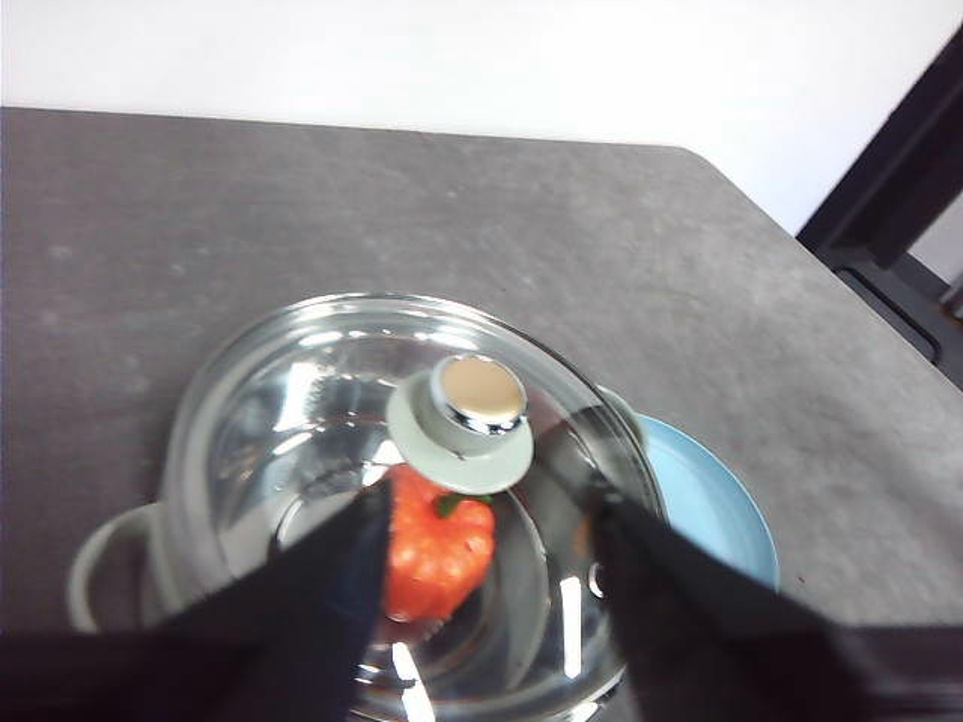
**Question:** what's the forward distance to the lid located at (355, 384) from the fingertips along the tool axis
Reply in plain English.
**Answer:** Roughly 0.25 m.

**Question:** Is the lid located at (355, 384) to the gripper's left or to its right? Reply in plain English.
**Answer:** Left!

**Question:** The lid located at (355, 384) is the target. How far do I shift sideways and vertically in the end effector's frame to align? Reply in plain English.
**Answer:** Go 0.08 m to the left and 0.08 m down.

